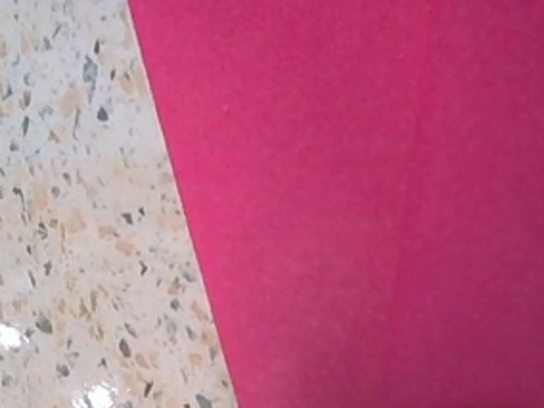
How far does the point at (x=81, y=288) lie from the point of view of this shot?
11.1 cm
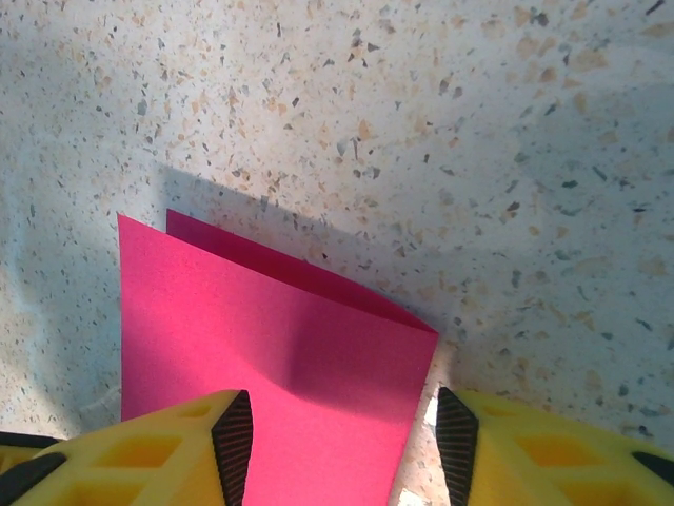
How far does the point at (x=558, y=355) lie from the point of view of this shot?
8.3 cm
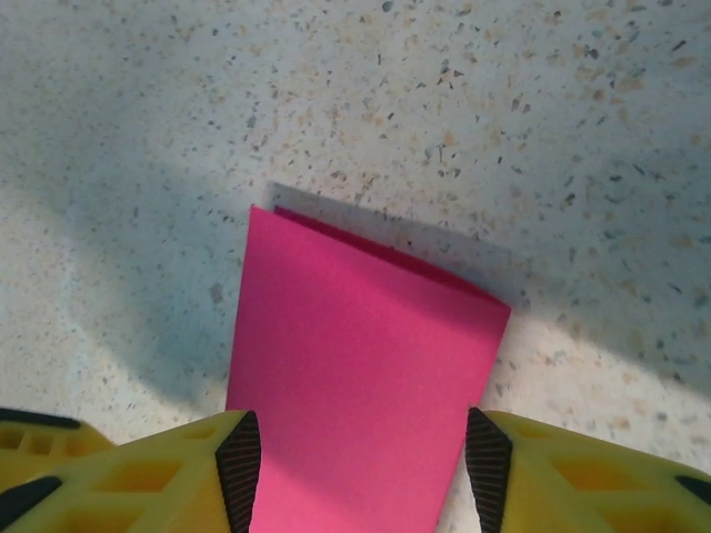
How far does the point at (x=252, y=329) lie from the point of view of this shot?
16.4 cm
